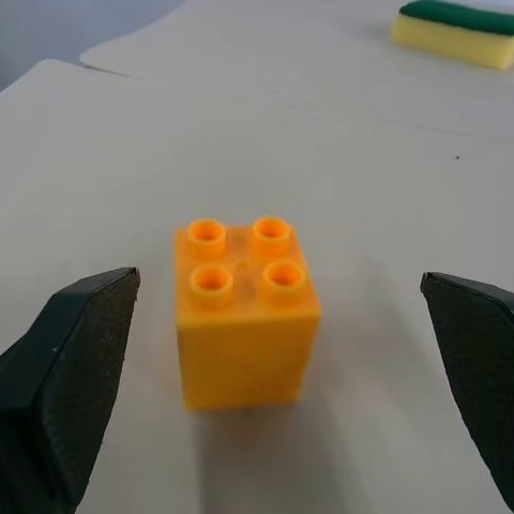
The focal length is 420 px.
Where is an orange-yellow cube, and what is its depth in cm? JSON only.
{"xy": [245, 322], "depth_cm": 9.4}
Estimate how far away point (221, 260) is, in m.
0.108
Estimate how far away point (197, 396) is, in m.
0.110
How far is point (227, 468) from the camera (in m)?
0.102
